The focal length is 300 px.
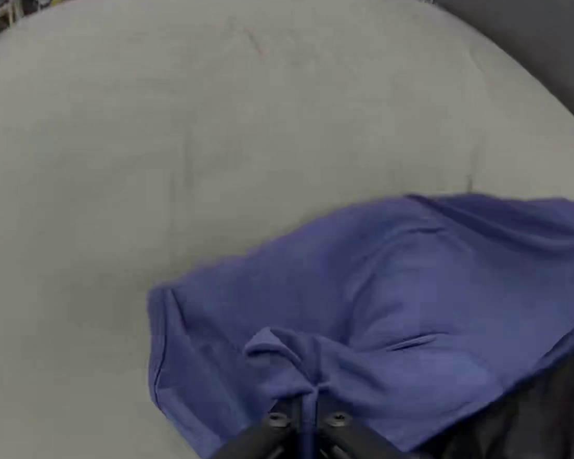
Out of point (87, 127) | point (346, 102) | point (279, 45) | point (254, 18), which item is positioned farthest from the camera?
point (254, 18)

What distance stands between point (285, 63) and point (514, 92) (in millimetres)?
579

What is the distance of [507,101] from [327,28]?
40.0cm

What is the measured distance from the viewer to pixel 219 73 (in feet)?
1.143

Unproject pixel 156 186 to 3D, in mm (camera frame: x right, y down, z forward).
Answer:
(-112, -39, 240)

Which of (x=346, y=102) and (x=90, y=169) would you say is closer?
(x=90, y=169)

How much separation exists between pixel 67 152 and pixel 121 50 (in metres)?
0.263

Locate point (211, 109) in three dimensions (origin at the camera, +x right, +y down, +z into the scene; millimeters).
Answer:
(-82, -131, 302)

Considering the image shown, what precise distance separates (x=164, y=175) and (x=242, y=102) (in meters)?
0.129

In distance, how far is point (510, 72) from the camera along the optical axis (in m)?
0.639

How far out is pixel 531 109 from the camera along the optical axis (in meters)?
0.501

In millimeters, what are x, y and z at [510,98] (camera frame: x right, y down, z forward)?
(482, -311, 497)

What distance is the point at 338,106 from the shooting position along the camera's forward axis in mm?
331

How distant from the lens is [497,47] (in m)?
0.832

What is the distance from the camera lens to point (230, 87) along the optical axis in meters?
0.331

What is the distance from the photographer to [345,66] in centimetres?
40.2

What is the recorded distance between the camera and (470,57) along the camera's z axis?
59.8 cm

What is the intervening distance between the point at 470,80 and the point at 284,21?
38.7 centimetres

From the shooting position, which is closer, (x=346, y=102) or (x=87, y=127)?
(x=87, y=127)

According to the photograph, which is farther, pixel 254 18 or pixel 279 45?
pixel 254 18

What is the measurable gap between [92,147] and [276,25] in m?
0.411

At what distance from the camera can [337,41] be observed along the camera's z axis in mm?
465

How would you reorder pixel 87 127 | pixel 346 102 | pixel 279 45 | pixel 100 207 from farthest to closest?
1. pixel 279 45
2. pixel 346 102
3. pixel 87 127
4. pixel 100 207
